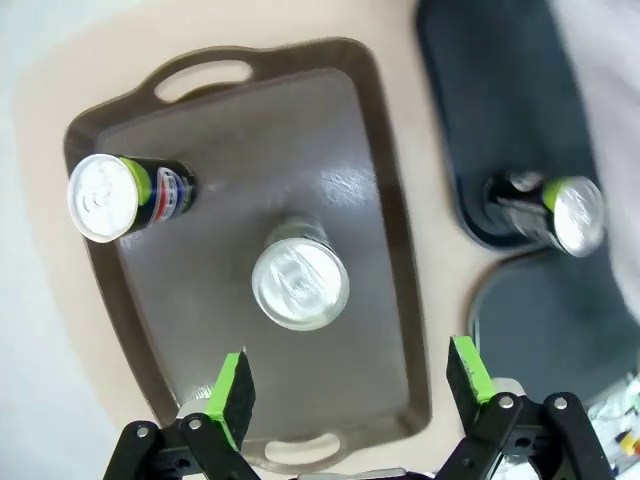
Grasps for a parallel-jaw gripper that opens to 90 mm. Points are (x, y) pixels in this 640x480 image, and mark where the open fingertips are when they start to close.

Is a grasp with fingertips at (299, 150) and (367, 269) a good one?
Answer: No

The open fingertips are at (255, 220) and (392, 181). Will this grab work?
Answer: No

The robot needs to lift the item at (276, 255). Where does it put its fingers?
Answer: [[242, 267], [360, 271]]

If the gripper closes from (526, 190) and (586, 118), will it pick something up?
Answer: No

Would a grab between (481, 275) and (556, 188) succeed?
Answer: No

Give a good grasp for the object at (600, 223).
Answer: [[546, 258], [565, 162]]

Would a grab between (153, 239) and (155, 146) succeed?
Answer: Yes

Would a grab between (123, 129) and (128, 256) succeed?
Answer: Yes

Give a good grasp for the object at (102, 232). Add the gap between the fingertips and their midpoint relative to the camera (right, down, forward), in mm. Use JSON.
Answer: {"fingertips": [[116, 137], [135, 247]], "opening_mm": 74, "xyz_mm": [-126, -34, 210]}

